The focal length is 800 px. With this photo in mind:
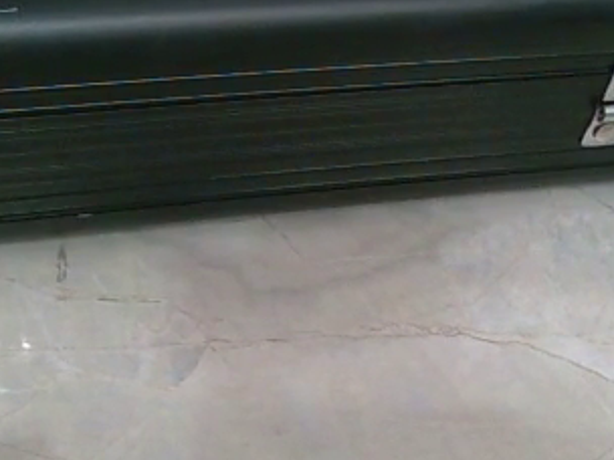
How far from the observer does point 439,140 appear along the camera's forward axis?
0.183 m

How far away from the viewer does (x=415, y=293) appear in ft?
0.625

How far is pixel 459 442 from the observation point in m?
0.165

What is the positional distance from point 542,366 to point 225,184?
0.083m

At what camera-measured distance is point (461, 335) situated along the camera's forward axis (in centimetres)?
18.3

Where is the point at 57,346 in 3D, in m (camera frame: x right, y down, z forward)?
(-0.055, 0.026, 0.172)

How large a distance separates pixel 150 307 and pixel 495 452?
0.271 ft

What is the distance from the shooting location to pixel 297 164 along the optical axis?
0.180m

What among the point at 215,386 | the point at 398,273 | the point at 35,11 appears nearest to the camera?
the point at 35,11

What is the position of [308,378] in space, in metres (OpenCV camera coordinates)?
(0.000, 0.033, 0.172)

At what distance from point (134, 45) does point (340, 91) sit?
4.3 cm

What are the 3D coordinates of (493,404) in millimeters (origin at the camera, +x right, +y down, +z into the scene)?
(41, 38, 172)

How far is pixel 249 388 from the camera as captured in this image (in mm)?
169

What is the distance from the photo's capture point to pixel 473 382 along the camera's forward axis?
0.575 ft

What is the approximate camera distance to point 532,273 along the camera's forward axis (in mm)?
198

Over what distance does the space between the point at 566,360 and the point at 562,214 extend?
0.046 m

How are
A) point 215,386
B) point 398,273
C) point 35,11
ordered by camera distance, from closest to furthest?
1. point 35,11
2. point 215,386
3. point 398,273

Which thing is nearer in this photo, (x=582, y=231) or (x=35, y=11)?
(x=35, y=11)

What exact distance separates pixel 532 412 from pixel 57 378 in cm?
10.3

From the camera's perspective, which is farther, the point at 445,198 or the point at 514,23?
the point at 445,198

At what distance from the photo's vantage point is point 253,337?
0.178 m

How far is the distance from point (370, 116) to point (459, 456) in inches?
2.94

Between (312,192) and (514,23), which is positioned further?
(312,192)
